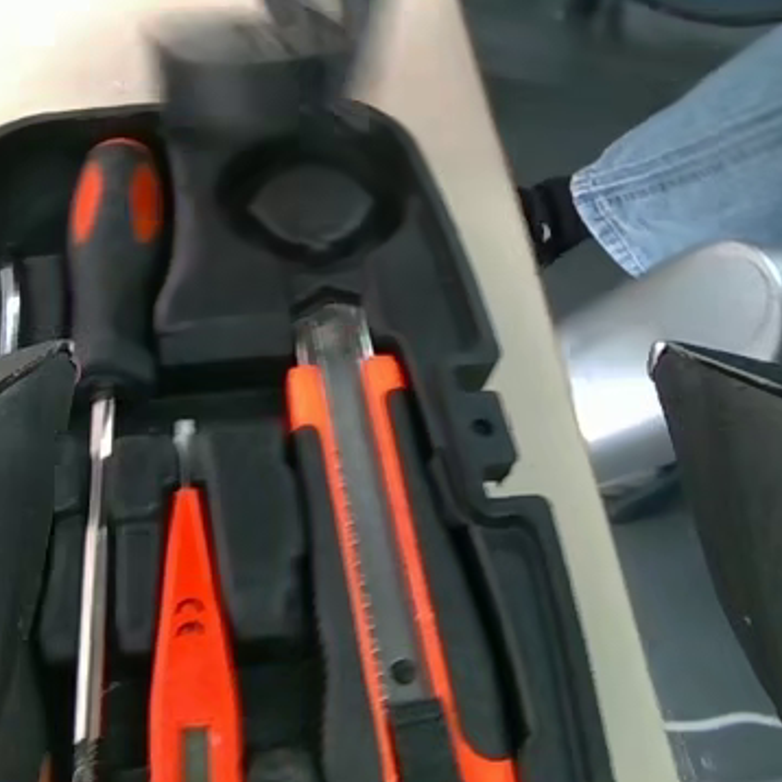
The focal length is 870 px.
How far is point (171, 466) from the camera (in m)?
0.198
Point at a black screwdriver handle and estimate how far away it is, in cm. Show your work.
Pixel: (116, 204)
Edge pixels: (68, 266), (158, 266)
Apparent size = 158 - 68 = 90 px
Physical size ~ 2.4 cm
Depth = focal length * physical size / apparent size = 870 * 2.4 / 90 = 23.2 cm
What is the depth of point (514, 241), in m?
0.265
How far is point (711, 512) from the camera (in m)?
0.089
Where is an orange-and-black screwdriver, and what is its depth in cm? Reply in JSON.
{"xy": [195, 697], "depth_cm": 16.8}
